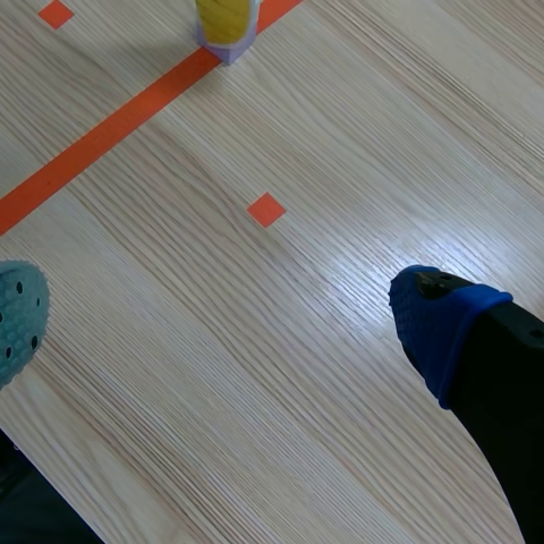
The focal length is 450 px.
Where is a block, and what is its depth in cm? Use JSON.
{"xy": [227, 22], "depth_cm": 29.4}
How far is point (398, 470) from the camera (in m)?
0.273
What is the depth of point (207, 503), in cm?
25.6
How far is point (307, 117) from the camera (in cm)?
33.4
